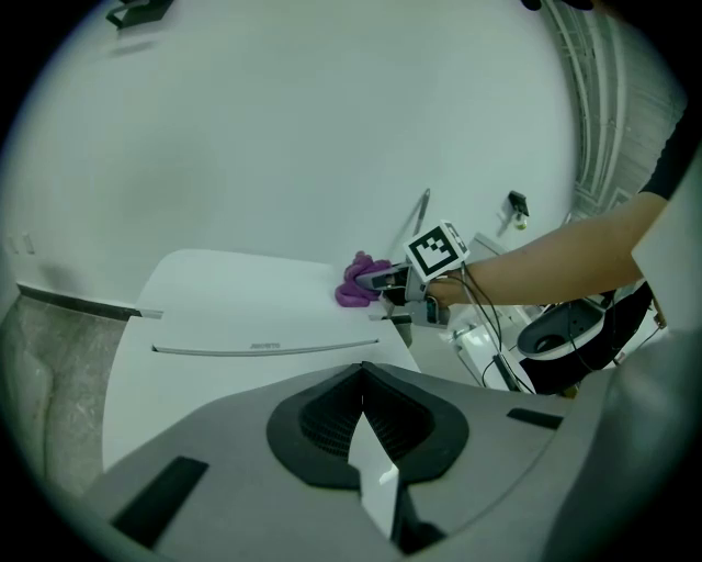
shallower of pixel column 244, row 240 and pixel column 414, row 290 - pixel column 414, row 290
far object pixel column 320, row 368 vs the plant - not in this picture
purple cloth position in the image - column 351, row 296
range pixel column 406, row 216 to pixel column 468, row 180 - 361 mm
